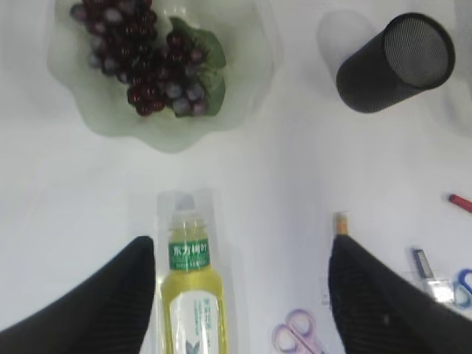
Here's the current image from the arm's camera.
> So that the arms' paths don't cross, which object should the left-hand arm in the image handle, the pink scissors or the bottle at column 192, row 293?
the bottle
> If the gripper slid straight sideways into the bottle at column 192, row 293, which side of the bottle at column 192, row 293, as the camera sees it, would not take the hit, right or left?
left
